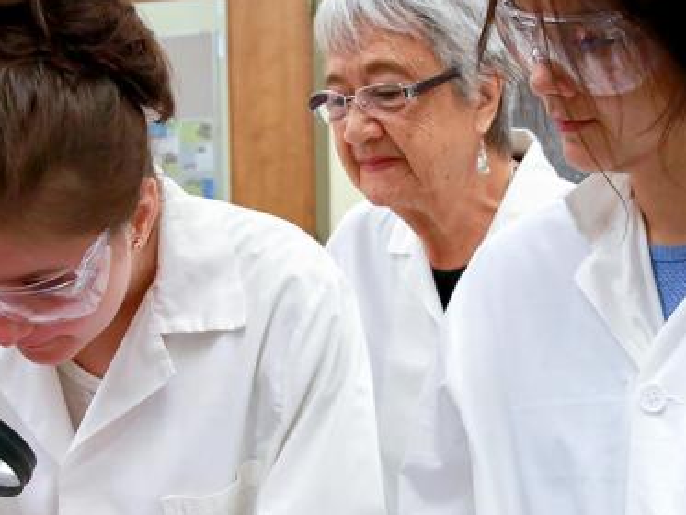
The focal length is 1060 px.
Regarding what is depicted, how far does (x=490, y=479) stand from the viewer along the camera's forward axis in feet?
3.40

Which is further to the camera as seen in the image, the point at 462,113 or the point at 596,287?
the point at 462,113

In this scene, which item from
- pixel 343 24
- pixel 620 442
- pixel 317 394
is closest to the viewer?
pixel 620 442

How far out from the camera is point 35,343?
1.16 m

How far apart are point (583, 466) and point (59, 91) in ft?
2.11

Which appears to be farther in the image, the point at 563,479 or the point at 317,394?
the point at 317,394

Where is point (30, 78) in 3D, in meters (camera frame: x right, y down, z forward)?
(-0.31, -0.18, 1.10)

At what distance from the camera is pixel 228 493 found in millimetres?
1221

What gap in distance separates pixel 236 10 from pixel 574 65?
3.06 metres

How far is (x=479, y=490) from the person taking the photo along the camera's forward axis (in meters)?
1.04

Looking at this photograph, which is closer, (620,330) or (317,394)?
(620,330)

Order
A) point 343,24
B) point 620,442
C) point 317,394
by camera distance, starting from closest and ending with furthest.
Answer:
point 620,442 < point 317,394 < point 343,24

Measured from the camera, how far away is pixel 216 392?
48.6 inches

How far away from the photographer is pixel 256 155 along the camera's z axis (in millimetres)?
3922

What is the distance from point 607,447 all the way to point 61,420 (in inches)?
25.6

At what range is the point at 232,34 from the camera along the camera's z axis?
3.94 m

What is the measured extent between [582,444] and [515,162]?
3.59 ft

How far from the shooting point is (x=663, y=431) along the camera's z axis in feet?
3.11

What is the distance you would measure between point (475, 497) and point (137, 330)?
45 cm

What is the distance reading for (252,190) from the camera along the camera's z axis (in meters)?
3.95

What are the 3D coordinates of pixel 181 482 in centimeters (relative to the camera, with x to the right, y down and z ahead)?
(-18, 26, 122)

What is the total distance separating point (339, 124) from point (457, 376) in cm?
92

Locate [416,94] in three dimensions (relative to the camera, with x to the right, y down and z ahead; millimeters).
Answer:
(130, -282, 1863)
